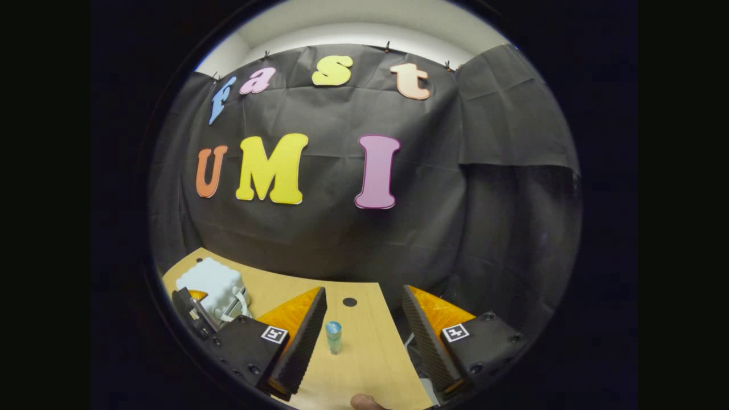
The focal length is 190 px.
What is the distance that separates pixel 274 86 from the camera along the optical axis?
618 millimetres

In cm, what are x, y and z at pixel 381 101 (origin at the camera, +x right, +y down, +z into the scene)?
(7.0, -55.2, 68.3)

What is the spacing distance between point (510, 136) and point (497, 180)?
233 mm

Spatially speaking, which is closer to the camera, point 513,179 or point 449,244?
point 513,179

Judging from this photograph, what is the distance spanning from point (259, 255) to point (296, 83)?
0.944 meters

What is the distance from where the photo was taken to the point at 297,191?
2.180 feet

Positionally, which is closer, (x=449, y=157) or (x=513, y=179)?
(x=513, y=179)

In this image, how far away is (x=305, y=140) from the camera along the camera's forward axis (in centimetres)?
65.3

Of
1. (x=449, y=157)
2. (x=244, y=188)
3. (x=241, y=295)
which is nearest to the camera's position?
(x=241, y=295)

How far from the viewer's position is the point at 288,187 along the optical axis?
66.1 centimetres

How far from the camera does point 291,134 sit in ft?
2.129

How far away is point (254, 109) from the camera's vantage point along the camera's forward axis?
24.58 inches

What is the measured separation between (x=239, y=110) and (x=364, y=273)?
110.3 cm

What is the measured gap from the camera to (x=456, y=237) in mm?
798

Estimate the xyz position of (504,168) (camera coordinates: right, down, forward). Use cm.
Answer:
(59.7, -20.0, 59.1)

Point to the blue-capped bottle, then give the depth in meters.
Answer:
(333, 337), 0.284 meters

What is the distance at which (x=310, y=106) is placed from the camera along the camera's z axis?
66.1 cm

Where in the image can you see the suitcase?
(212, 287)

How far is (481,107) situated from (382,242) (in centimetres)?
90.2
